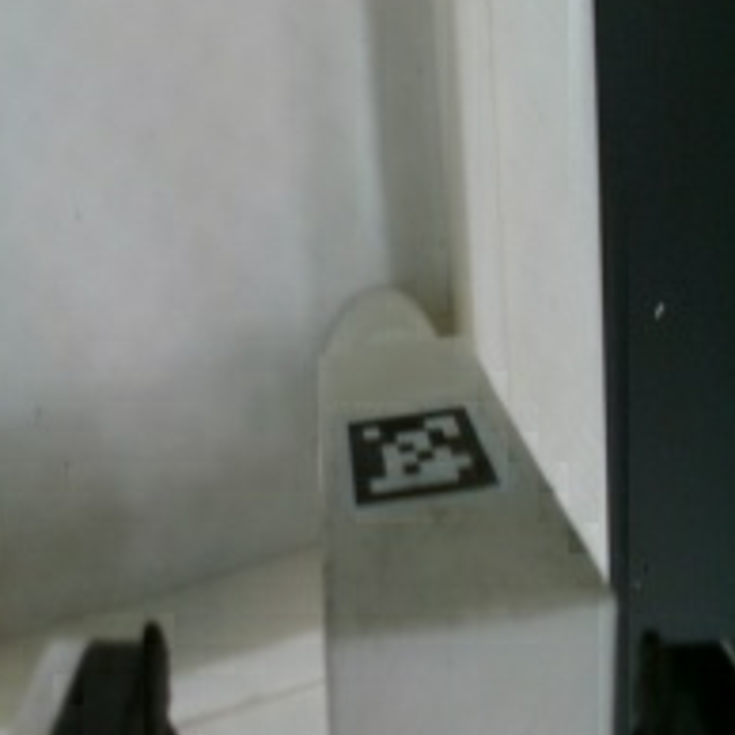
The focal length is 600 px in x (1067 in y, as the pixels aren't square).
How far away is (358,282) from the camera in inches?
6.01

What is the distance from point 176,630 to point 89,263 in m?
0.055

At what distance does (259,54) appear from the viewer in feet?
0.470

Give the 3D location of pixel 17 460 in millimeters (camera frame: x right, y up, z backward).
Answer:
(-89, -13, -151)

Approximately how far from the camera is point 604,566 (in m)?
0.139

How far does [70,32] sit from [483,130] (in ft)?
0.314

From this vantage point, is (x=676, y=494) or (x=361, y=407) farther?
(x=676, y=494)

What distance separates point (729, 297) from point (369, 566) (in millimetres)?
132

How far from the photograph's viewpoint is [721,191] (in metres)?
0.159

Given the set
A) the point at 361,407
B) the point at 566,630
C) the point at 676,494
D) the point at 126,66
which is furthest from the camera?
the point at 676,494

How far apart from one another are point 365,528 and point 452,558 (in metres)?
0.013

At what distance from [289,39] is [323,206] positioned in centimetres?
2.4

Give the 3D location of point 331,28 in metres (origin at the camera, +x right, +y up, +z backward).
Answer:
(-0.009, 0.046, -0.144)

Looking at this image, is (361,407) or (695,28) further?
(695,28)

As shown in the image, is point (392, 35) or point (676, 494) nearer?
point (392, 35)

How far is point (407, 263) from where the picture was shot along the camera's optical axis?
0.153 metres

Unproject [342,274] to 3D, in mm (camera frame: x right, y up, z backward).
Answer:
(-6, 13, -152)

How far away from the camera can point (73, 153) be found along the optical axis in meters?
0.143

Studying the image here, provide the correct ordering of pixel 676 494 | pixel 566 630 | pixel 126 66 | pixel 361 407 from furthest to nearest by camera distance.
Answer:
pixel 676 494 → pixel 126 66 → pixel 361 407 → pixel 566 630

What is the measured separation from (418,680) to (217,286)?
96 millimetres

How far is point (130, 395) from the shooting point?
0.498 ft

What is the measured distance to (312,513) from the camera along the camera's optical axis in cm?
16.0

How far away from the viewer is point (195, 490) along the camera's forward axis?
0.513 feet
